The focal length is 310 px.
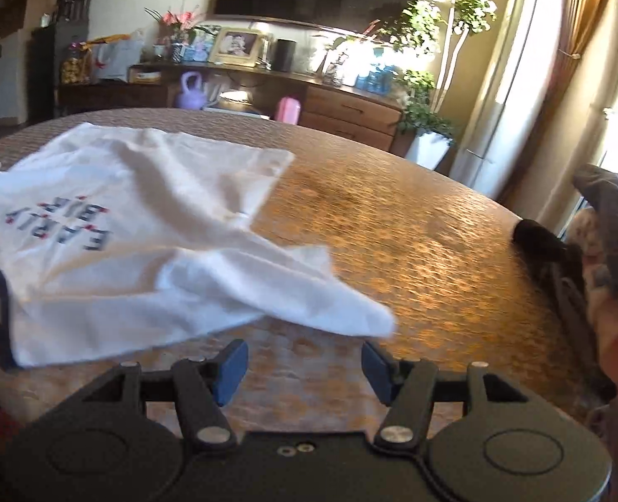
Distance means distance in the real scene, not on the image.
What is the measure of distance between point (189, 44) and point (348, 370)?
6.768 feet

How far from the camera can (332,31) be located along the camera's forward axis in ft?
4.74

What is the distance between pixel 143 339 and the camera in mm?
162

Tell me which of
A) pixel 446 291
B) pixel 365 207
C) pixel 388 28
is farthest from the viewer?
pixel 388 28

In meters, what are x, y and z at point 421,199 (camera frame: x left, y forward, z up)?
(-0.182, 0.473, 0.085)

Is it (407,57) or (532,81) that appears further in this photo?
(407,57)

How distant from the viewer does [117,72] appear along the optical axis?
139.3cm

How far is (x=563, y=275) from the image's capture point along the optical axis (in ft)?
1.01

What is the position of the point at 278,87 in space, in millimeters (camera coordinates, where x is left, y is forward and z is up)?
(173, 1617, 956)

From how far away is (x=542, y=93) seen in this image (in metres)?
1.08

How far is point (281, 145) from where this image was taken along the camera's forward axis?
501 mm

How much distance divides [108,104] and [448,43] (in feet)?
6.78

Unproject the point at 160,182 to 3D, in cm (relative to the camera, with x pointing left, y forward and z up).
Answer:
(16.6, 31.3, 7.9)

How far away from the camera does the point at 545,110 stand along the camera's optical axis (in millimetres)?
1154

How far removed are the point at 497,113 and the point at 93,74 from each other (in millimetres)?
2365

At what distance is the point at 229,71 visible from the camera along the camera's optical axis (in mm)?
1504

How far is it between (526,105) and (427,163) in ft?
2.19

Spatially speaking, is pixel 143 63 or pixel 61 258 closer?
pixel 61 258

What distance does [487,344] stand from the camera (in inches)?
9.56

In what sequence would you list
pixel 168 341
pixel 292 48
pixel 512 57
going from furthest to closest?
pixel 292 48 → pixel 512 57 → pixel 168 341

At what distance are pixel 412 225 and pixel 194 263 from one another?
0.29 m

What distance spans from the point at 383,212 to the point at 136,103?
185.3 centimetres

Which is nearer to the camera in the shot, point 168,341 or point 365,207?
point 168,341
